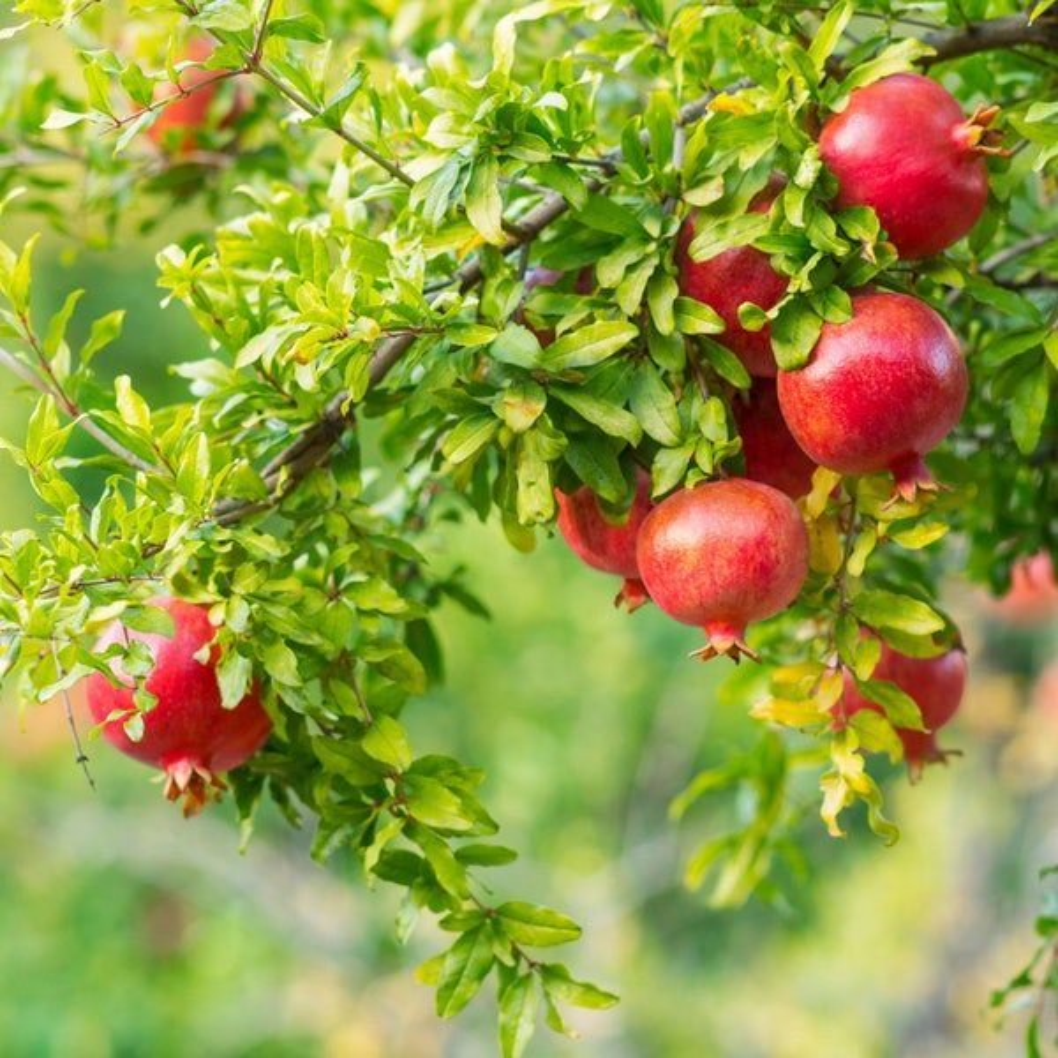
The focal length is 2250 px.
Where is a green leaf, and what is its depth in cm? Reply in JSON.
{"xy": [896, 612], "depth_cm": 106.2}
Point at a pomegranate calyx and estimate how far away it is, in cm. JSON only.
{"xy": [725, 644], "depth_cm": 101.0}
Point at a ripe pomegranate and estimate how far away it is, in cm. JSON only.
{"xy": [178, 707], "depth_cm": 106.7}
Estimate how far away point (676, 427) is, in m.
1.031
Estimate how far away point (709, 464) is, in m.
1.017
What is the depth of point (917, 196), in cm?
101.0
